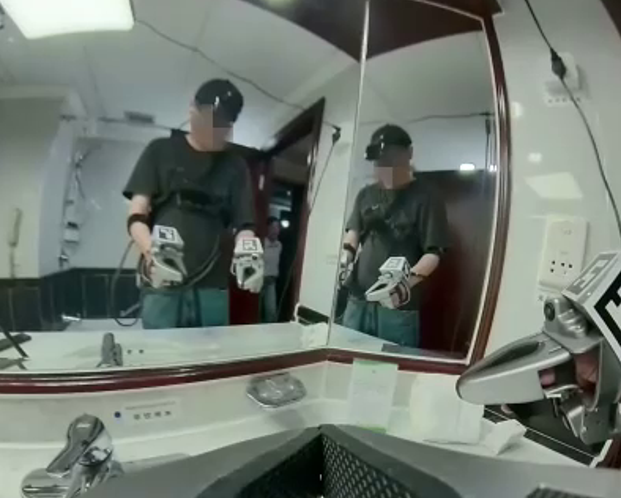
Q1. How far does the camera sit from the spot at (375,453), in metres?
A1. It's 0.06 metres away.

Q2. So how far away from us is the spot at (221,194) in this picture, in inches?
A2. Maybe 38 inches.

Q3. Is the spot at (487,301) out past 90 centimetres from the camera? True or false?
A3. false

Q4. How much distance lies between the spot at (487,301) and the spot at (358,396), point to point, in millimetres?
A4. About 373 millimetres apart.

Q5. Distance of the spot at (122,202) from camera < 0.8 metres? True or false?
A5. false

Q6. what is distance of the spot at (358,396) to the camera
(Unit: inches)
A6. Its depth is about 16 inches.

